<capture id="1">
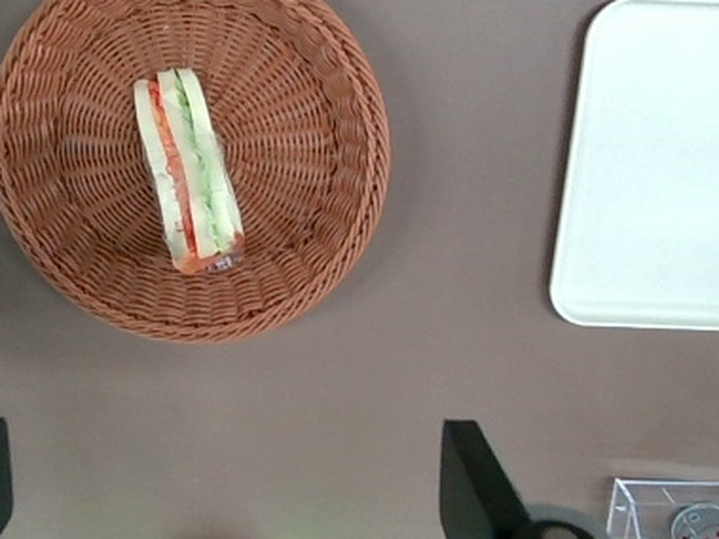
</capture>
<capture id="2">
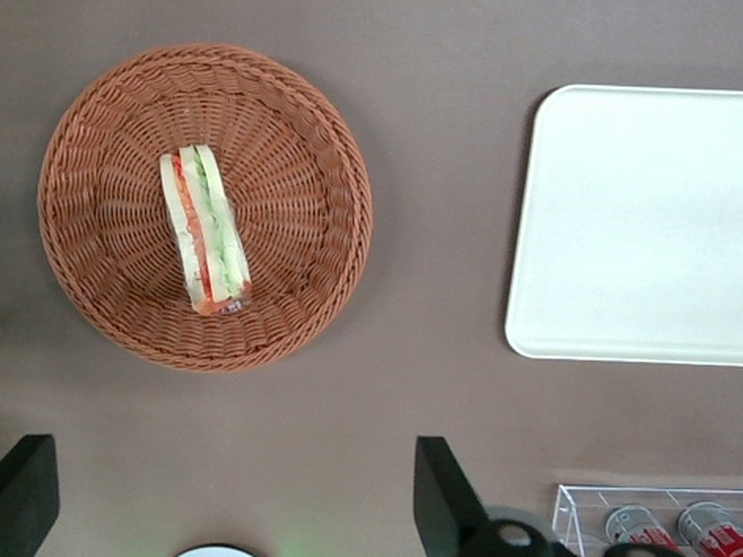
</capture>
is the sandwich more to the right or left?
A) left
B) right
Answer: A
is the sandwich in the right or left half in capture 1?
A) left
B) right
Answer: A
